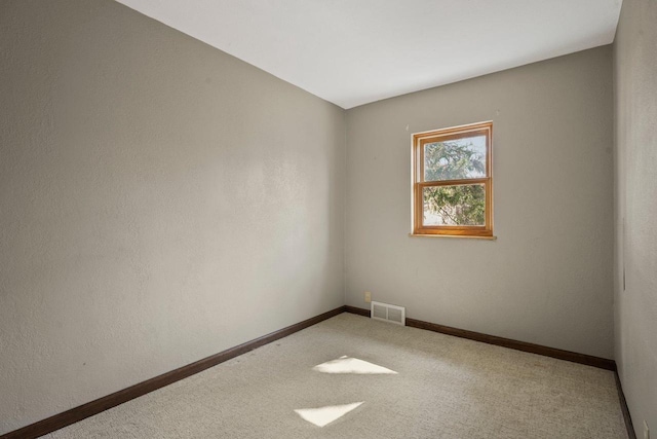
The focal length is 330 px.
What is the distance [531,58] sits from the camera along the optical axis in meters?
2.89

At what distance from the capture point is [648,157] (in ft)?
4.86

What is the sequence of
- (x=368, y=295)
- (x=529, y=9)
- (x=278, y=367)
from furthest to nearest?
(x=368, y=295), (x=278, y=367), (x=529, y=9)

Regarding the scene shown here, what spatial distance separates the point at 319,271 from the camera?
3908 millimetres

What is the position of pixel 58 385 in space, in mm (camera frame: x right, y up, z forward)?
(-1571, -960, 1912)

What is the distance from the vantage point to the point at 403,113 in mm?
3764

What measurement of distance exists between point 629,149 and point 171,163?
3005 mm

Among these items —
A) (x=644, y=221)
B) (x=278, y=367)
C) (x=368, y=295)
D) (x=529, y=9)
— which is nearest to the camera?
(x=644, y=221)

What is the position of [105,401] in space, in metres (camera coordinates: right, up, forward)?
(-1.41, -1.15, 2.08)

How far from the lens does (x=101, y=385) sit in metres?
2.09

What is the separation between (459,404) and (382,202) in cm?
228

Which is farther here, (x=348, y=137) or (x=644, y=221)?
(x=348, y=137)

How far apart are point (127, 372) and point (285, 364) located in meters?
1.14

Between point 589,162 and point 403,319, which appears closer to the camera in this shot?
point 589,162

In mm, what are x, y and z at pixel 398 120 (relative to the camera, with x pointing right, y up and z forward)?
(812, 1138, 3803)

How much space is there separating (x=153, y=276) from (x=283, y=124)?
1.91m

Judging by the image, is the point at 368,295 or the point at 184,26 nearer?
the point at 184,26

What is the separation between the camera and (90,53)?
2.05 m

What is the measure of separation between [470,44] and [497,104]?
2.46 ft

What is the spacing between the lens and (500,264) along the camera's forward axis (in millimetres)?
3152

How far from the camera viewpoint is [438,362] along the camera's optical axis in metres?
2.79

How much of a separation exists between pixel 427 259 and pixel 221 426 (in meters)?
2.51

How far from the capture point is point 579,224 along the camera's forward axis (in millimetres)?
2768
